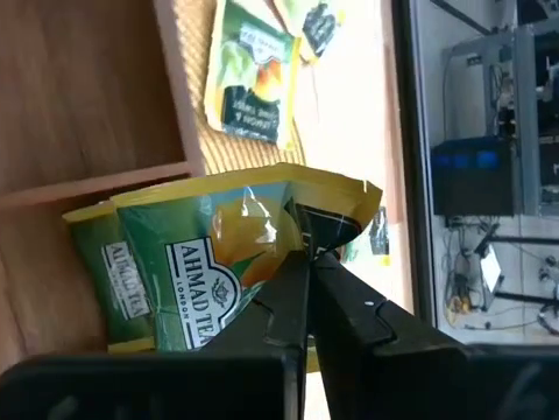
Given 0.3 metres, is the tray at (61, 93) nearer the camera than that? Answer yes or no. Yes.
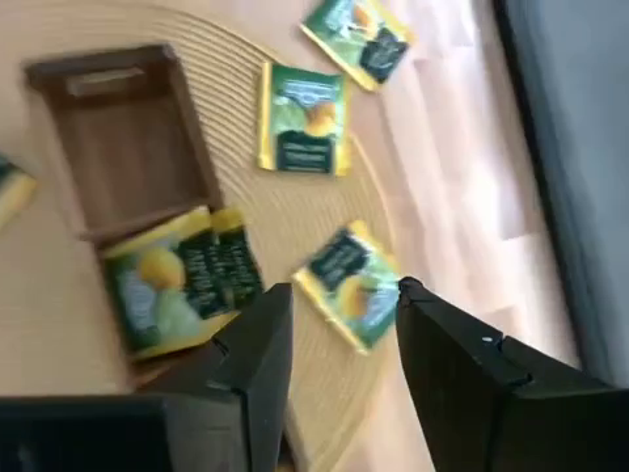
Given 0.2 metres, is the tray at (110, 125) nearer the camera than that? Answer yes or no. No.
